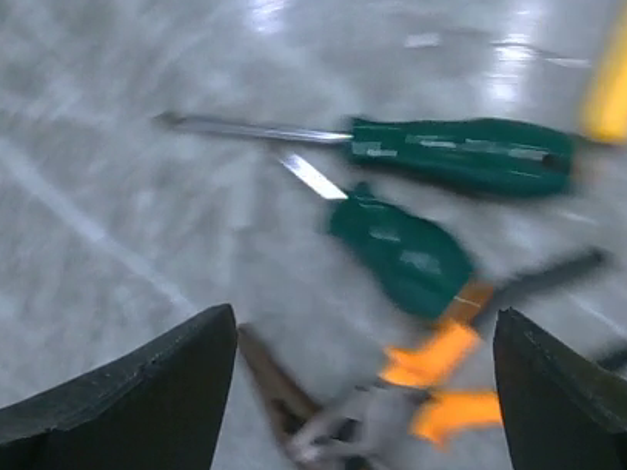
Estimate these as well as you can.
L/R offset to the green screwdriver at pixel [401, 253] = 1.2 cm right
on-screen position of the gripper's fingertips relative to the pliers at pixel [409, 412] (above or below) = above
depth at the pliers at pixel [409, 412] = 23.1 cm
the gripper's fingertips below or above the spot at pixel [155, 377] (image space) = above
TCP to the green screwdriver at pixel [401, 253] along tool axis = 5.2 cm
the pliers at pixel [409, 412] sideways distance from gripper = 1.6 cm right
